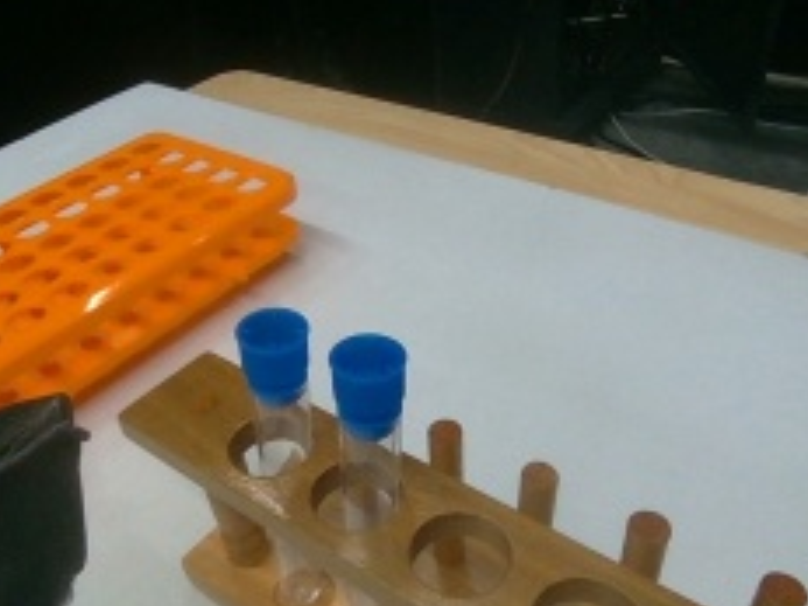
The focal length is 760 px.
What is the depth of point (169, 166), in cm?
42.4
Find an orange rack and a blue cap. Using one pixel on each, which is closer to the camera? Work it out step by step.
Orange rack: at (15, 306), depth ~ 33.0 cm
Blue cap: at (365, 359), depth ~ 16.1 cm
Comparison: 16.1 < 33.0
Closer: blue cap
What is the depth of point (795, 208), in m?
0.45
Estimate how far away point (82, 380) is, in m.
0.34
